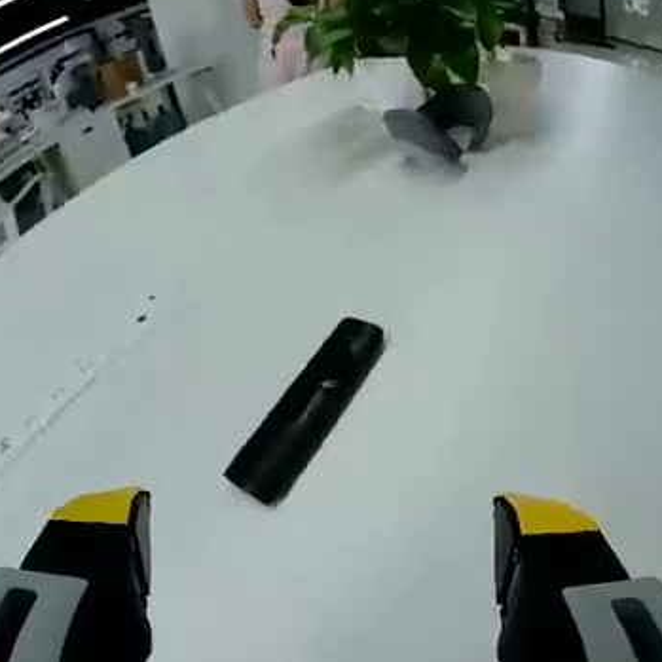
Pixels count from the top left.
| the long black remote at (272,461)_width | 39 millimeters. |
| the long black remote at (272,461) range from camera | 233 millimeters. |
